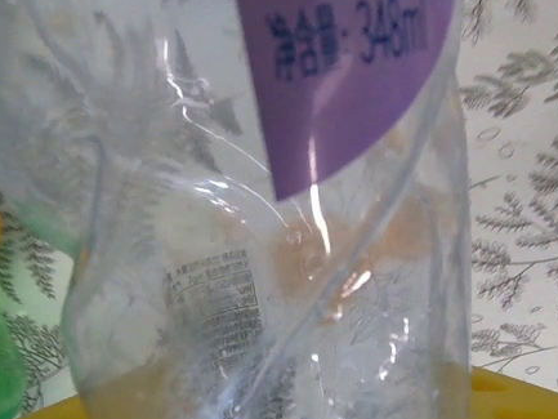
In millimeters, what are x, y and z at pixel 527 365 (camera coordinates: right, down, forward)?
(112, 70, 219)

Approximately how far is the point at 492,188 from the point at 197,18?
0.14 metres

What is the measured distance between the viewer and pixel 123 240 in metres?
0.20

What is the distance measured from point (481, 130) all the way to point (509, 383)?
0.16m

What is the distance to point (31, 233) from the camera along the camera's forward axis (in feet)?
0.66

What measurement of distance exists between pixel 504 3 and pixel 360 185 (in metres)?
0.10

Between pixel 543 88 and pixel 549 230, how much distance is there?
64 mm

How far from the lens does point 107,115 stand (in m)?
0.20

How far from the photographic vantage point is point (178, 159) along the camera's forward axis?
0.676 feet

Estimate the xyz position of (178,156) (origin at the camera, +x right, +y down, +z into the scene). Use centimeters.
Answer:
(-4.0, -2.1, 20.6)

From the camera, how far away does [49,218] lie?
0.666 feet

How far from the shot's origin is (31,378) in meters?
0.20

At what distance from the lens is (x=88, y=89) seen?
0.20 m

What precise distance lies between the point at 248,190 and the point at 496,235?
111 mm

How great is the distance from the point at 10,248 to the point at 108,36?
0.09 meters

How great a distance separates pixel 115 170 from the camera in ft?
0.66

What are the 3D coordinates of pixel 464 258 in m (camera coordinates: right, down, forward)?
(0.081, 0.021, 0.215)

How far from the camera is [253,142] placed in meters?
0.21
